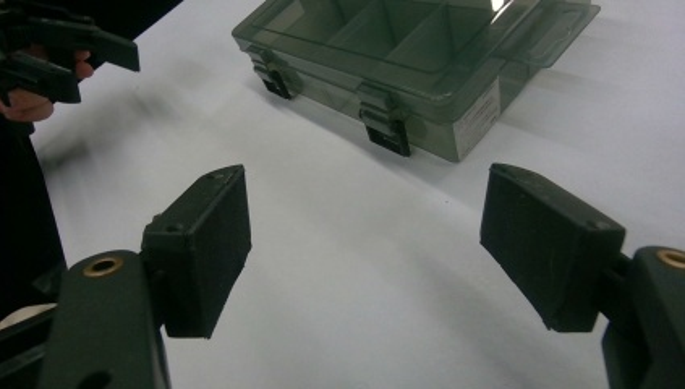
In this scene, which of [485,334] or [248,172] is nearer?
[485,334]

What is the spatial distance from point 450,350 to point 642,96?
145 millimetres

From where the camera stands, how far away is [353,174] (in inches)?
7.88

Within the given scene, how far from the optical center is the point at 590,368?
11.4cm

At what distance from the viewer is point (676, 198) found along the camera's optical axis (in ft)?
0.434

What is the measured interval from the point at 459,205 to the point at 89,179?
0.327 meters

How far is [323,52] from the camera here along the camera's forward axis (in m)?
0.200

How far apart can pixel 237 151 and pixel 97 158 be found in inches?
7.05

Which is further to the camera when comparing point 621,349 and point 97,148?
point 97,148

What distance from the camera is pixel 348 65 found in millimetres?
182

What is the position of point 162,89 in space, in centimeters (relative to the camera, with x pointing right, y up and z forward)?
(-18.8, 11.0, 36.7)

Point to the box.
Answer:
(420,55)

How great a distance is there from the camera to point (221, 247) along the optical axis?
82mm

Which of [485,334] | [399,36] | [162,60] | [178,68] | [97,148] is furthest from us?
[162,60]

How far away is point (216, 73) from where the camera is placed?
0.339 meters

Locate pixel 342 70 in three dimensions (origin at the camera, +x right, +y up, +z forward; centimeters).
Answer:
(0.0, 6.4, 18.2)

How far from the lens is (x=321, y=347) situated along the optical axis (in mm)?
153

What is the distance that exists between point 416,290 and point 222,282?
3.63 inches
